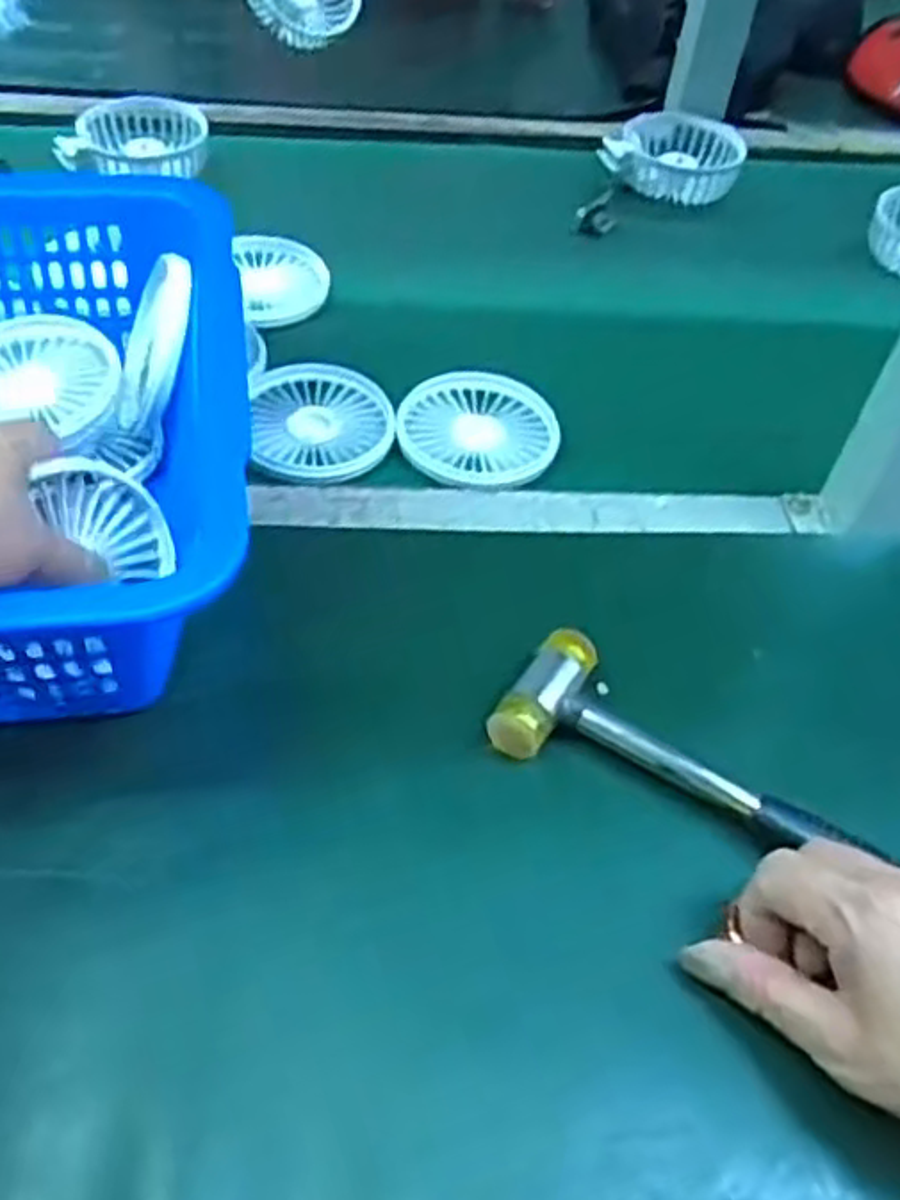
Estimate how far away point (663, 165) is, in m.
0.766
